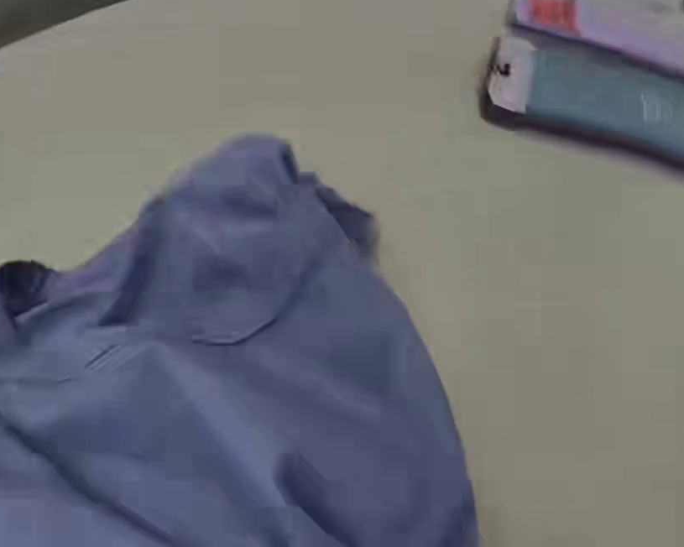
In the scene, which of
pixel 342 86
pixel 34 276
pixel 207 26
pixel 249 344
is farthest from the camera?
pixel 207 26

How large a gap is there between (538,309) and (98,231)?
0.178m

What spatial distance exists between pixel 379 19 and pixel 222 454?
254 millimetres

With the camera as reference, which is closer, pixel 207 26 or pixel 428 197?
pixel 428 197

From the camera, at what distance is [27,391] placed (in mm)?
133

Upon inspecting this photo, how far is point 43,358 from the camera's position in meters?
0.140

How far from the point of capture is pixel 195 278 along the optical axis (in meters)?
0.148

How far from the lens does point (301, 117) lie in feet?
0.700

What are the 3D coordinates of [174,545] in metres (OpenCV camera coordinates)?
(-0.044, 0.068, 0.104)

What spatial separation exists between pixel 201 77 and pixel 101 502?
228mm

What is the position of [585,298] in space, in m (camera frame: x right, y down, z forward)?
(0.080, 0.005, 0.145)

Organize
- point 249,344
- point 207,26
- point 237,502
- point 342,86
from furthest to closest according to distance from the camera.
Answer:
1. point 207,26
2. point 342,86
3. point 249,344
4. point 237,502

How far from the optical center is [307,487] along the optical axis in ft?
0.342

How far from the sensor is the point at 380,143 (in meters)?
0.196

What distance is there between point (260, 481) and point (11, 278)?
5.33 inches

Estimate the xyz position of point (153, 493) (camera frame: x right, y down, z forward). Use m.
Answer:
(-0.052, 0.056, 0.112)

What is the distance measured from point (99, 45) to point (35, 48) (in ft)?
0.487

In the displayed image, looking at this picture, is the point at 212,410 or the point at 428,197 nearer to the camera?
the point at 212,410

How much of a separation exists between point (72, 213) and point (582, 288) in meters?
0.218

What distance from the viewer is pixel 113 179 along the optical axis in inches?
8.48

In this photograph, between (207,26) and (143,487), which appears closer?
(143,487)

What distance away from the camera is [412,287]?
156 mm

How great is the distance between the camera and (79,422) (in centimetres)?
12.4
